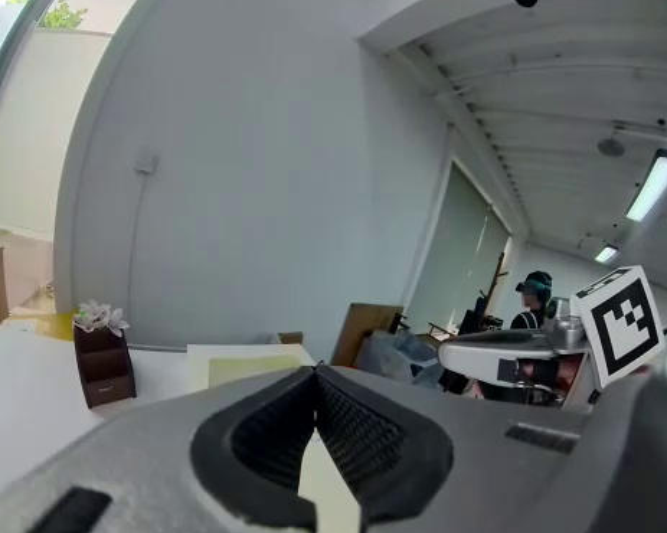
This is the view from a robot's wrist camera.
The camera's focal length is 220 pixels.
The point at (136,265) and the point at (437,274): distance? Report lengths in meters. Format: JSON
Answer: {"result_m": 2.637}
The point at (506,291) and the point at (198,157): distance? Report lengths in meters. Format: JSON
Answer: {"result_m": 5.628}
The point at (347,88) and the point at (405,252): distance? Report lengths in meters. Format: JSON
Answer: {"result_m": 1.298}
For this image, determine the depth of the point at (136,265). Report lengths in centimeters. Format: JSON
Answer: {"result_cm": 76.0}
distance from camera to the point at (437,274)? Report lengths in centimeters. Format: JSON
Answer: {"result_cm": 238.6}
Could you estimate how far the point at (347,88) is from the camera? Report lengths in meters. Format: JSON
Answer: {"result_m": 1.099}
